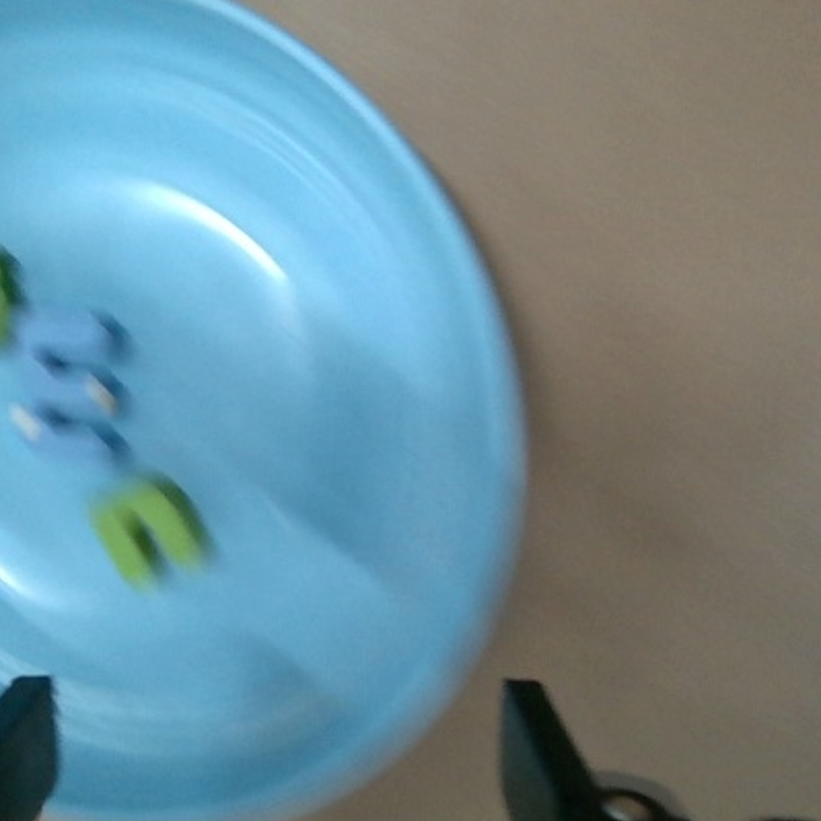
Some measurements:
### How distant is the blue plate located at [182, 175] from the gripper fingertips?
0.119m.

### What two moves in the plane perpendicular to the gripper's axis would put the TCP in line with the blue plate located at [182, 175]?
Left 0.021m; up 0.116m.

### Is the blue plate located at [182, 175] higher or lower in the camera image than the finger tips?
Higher.

